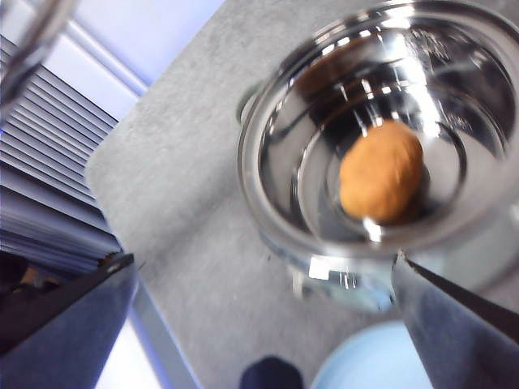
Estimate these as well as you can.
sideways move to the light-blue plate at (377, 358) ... 98 mm right
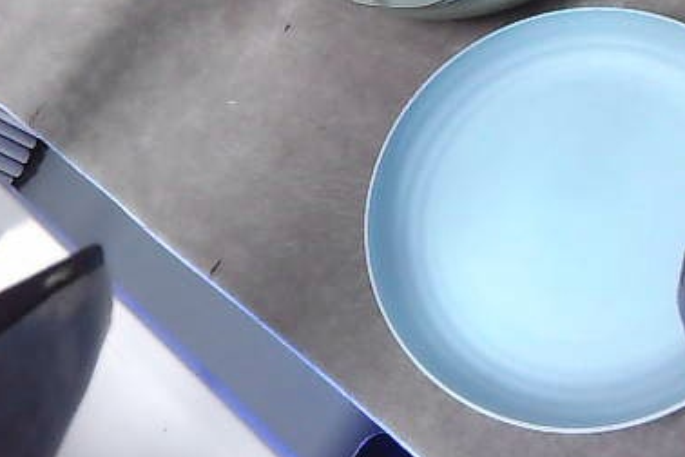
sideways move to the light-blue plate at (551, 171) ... 76 mm right
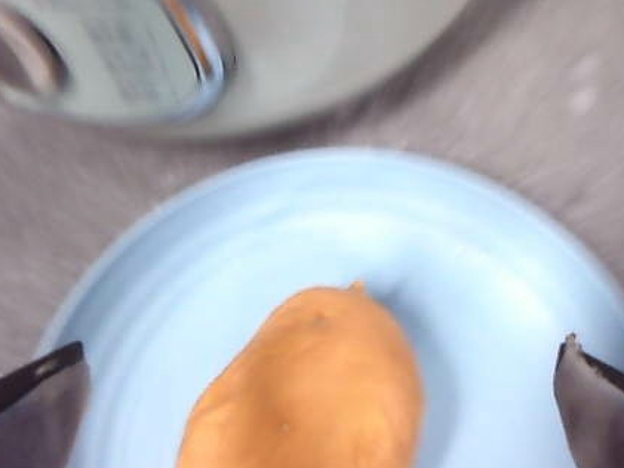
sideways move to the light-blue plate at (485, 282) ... 57 mm right
